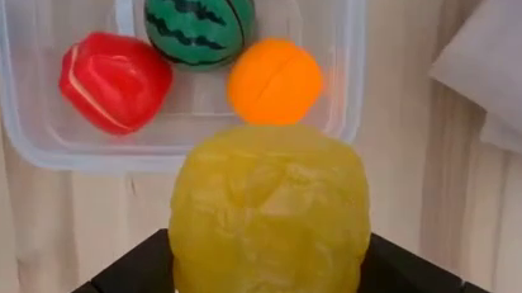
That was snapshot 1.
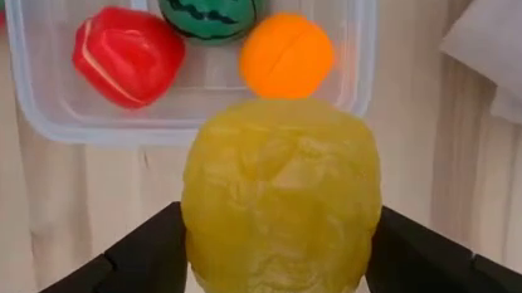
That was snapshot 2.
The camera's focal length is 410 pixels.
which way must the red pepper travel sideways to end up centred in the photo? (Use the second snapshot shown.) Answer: Right
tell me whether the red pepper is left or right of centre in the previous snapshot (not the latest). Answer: Left
